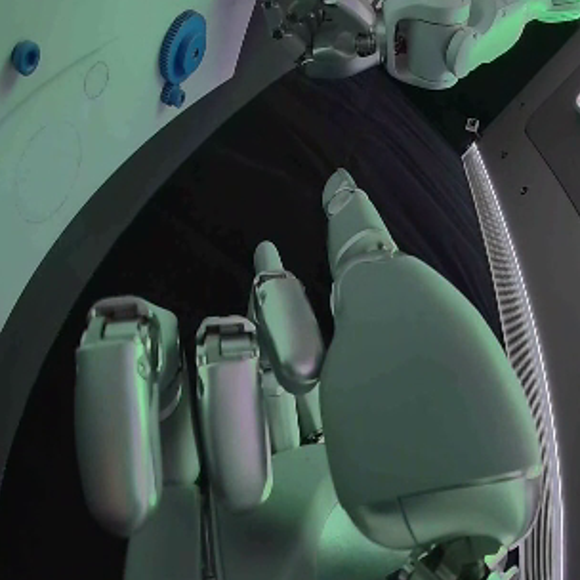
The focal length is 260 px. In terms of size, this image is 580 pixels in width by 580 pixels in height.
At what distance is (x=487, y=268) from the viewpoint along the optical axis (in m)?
1.511

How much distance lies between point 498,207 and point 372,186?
1.355 m

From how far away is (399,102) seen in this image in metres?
1.933

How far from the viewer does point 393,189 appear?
1.223 m

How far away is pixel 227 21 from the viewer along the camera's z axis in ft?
0.833

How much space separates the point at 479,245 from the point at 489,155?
3.129 feet

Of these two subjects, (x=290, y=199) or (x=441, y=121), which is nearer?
(x=290, y=199)

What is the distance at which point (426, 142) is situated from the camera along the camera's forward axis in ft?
6.016

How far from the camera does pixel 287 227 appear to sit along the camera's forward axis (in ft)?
2.669

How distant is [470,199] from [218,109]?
231.9 cm

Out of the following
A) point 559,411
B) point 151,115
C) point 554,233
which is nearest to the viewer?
point 151,115

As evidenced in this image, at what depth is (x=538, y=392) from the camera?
0.868m

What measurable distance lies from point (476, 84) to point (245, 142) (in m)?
2.496

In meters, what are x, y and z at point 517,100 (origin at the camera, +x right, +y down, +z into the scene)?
(2.134, -1.536, 1.581)

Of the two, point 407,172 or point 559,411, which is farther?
point 407,172

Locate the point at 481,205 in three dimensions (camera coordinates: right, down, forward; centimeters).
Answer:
(165.0, -61.5, 178.6)

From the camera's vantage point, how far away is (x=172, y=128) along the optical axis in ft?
0.980

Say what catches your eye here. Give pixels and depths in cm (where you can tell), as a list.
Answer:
- gear (180,42): 19.1 cm
- board (4,121)
